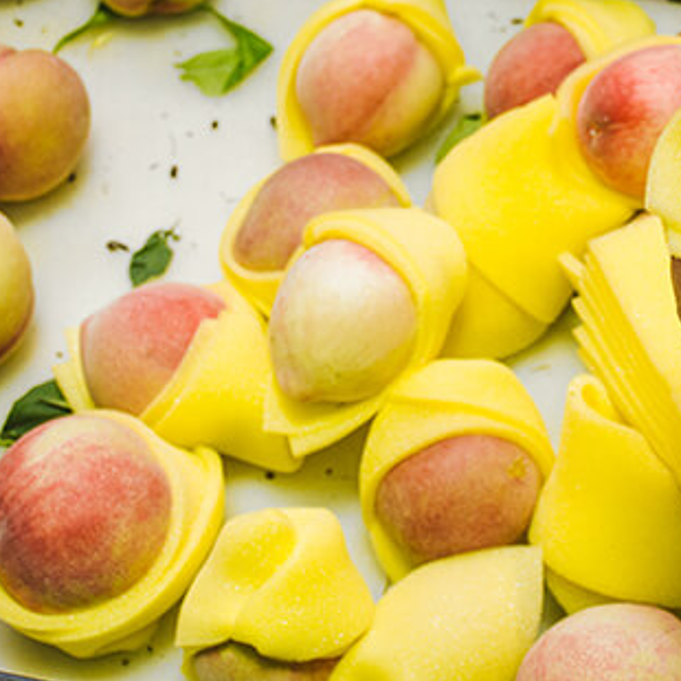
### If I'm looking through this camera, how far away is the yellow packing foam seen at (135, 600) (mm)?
About 802 millimetres.

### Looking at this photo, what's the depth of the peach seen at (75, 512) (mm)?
About 793 millimetres.

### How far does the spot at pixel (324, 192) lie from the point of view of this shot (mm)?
About 883 millimetres.

